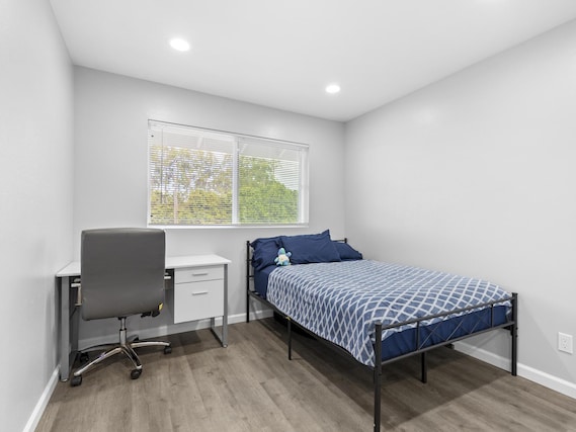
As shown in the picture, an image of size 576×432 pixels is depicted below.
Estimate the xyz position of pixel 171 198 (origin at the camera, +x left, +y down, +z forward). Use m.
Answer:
(1.23, -0.18, 3.31)

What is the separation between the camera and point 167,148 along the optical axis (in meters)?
3.31

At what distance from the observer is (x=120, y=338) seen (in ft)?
8.49

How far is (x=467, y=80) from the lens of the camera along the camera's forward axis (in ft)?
8.93

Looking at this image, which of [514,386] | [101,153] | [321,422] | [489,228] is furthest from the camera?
[101,153]

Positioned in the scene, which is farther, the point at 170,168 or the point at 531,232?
the point at 170,168

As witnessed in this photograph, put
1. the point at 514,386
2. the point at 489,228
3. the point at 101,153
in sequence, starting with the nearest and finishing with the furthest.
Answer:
the point at 514,386, the point at 489,228, the point at 101,153

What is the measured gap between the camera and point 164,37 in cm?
242

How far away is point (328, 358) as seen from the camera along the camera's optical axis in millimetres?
2624

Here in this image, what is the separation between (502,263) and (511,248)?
147 mm

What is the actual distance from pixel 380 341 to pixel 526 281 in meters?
1.49

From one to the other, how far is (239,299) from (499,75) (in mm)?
3347

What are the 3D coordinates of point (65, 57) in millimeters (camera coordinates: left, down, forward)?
(1804, -1290, 2580)

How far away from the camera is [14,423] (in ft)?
5.02

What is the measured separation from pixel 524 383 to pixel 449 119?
7.43 feet

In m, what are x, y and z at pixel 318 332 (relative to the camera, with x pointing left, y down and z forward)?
(-0.22, 0.83, 2.19)

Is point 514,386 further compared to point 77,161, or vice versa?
point 77,161

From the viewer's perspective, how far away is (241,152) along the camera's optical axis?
3.71 m

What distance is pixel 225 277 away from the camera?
294 centimetres

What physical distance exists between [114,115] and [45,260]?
1.60 meters

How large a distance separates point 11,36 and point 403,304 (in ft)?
8.08

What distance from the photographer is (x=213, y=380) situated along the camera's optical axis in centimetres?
230
